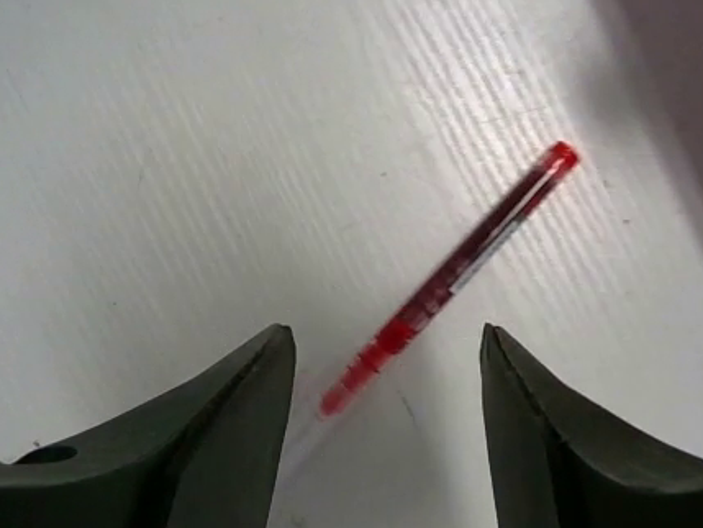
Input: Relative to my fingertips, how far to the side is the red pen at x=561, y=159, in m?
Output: 0.052 m to the right
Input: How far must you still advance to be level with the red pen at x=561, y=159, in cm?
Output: 7.3 cm
